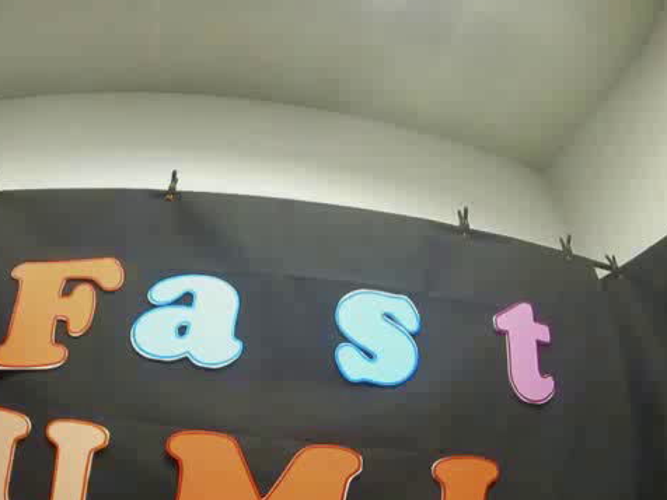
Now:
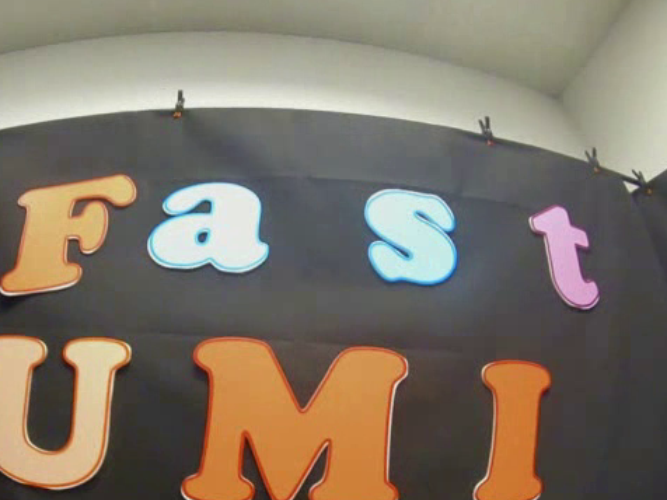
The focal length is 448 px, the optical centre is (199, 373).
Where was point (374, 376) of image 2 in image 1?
[331, 471]
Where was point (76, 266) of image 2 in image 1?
[62, 348]
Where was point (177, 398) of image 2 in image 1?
[149, 482]
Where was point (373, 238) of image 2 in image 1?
[341, 340]
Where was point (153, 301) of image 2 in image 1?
[132, 389]
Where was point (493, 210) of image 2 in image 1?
[459, 310]
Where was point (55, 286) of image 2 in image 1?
[42, 365]
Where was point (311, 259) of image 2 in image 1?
[281, 358]
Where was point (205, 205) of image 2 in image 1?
[187, 297]
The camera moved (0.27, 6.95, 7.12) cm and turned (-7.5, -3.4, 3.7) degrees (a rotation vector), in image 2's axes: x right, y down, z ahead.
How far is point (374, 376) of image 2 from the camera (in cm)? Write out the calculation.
Match in image 1: (331, 471)
Lens distortion: too large to triangulate
Depth ~ 67.4 cm
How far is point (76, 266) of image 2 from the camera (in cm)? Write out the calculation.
Match in image 1: (62, 348)
Lens distortion: too large to triangulate
Depth ~ 80.9 cm
